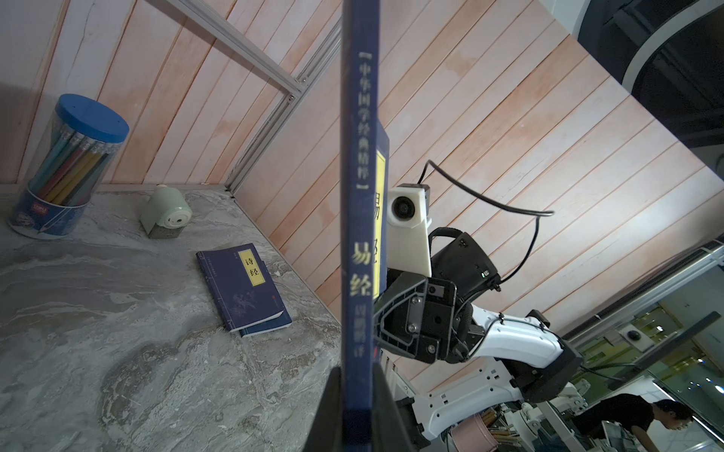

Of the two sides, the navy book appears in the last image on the left.
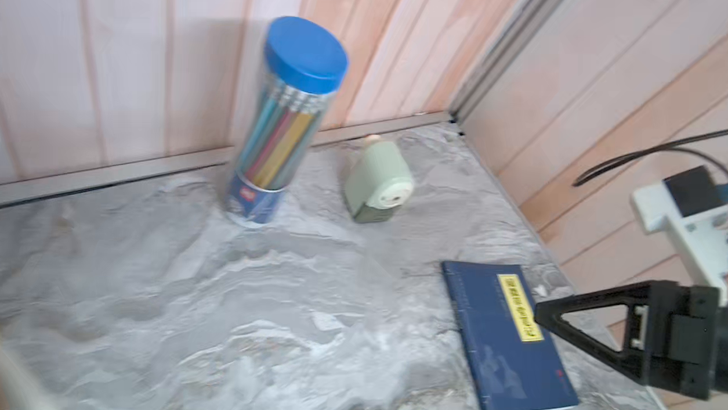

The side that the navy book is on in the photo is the right.
